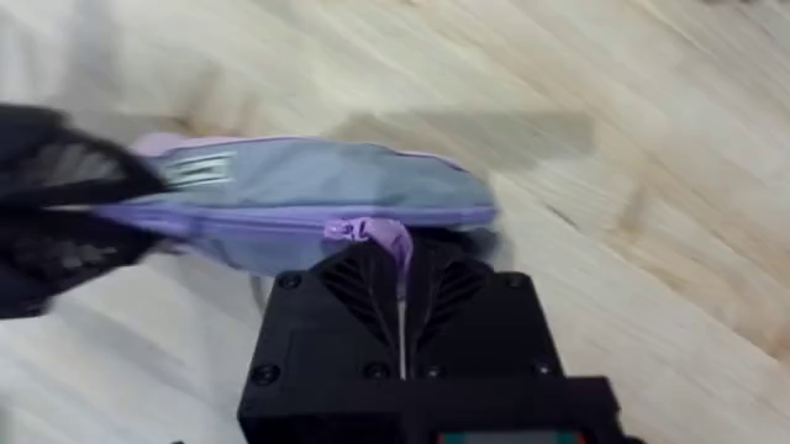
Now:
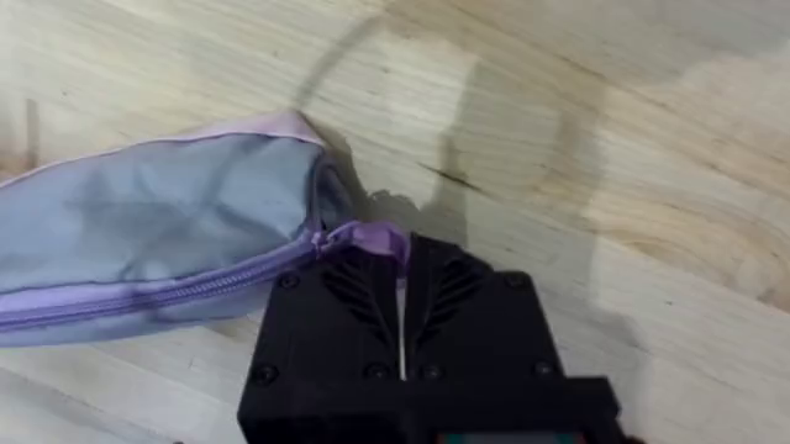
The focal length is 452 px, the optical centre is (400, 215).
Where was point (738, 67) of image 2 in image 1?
[740, 180]
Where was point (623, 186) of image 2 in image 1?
[667, 240]
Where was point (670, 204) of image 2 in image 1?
[692, 257]
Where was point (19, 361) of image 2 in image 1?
[135, 312]
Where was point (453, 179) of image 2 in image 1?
[565, 218]
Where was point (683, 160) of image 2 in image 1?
[703, 230]
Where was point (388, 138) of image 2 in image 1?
[525, 179]
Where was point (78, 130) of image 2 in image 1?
[288, 124]
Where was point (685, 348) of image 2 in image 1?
[687, 361]
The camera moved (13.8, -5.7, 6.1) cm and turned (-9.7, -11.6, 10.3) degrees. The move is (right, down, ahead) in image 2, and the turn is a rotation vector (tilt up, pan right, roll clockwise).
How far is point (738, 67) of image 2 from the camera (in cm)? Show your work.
Match in image 1: (740, 180)
Lens distortion: small
With the camera's turn undone = (740, 180) rotated by (9.7, 11.6, -10.3) degrees = (910, -1)
Disparity in x = 910 − 738 = 172 px
Pixels from centre = 910 − 400 = 510 px
Depth = (focal length × move right − pixels from centre × move ahead) / disparity = (452 × 13.8 − 510 × 6.1) / 172 = (6237.6 − 3111) / 172 = 3126.6 / 172 = 18.2 cm
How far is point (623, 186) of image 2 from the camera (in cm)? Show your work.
Match in image 1: (667, 240)
Lens distortion: small
With the camera's turn undone = (667, 240) rotated by (9.7, 11.6, -10.3) degrees = (808, 95)
Disparity in x = 808 − 623 = 185 px
Pixels from centre = 808 − 400 = 408 px
Depth = (focal length × move right − pixels from centre × move ahead) / disparity = (452 × 13.8 − 408 × 6.1) / 185 = (6237.6 − 2488.8) / 185 = 3748.8 / 185 = 20.3 cm
